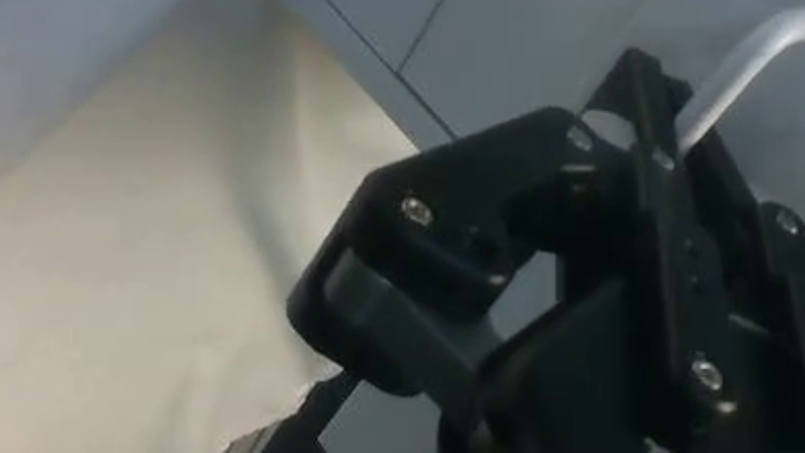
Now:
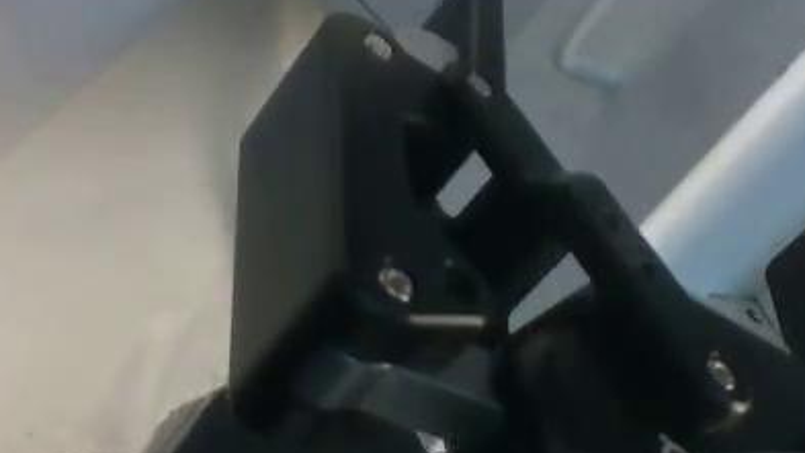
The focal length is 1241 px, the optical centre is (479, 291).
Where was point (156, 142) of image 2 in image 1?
[170, 176]
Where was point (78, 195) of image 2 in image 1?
[91, 232]
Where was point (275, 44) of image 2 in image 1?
[288, 73]
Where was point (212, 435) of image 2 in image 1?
out of view
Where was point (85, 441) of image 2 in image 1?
out of view
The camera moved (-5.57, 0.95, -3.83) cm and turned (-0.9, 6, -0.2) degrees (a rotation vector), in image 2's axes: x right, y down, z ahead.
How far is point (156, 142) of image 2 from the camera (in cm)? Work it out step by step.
Same point in image 1: (170, 176)
Lens distortion: small
With the camera's turn undone = (170, 176) rotated by (0.9, -6, 0.2) degrees = (28, 151)
Disparity in x = 28 - 156 = -128 px
Pixels from centre = 28 - 479 = -451 px
Depth = (focal length × move right - pixels from centre × move ahead) / disparity = (1241 × (-5.57) - (-451) × (-3.83)) / (-128) = (-6912.37 - 1727.33) / (-128) = -8639.7 / (-128) = 67.5 cm
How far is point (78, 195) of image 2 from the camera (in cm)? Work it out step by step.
Same point in image 1: (91, 232)
Lens distortion: small
With the camera's turn undone = (91, 232) rotated by (0.9, -6, 0.2) degrees = (-57, 208)
Disparity in x = -57 - 78 = -135 px
Pixels from centre = -57 - 479 = -536 px
Depth = (focal length × move right - pixels from centre × move ahead) / disparity = (1241 × (-5.57) - (-536) × (-3.83)) / (-135) = (-6912.37 - 2052.88) / (-135) = -8965.25 / (-135) = 66.4 cm
